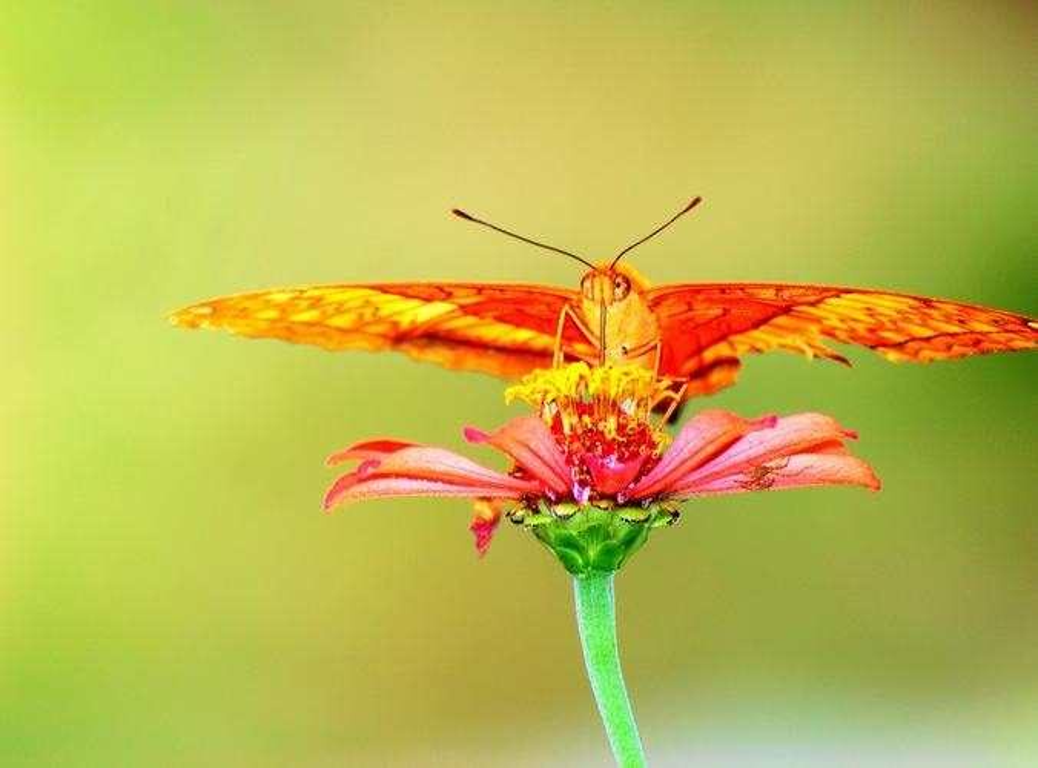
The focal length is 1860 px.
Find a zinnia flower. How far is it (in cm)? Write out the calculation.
Pixel: (605, 464)
Edges: (329, 492), (859, 460)
Size in pixels = sqrt((859 - 329)**2 + (492 - 460)**2) = 531 px
Real size ~ 5.0 cm
Distance = focal length * real size / size in pixels = 1860 * 5.0 / 531 = 17.5 cm
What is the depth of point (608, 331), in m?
0.193
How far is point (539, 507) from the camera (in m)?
0.177
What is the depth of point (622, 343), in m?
0.194
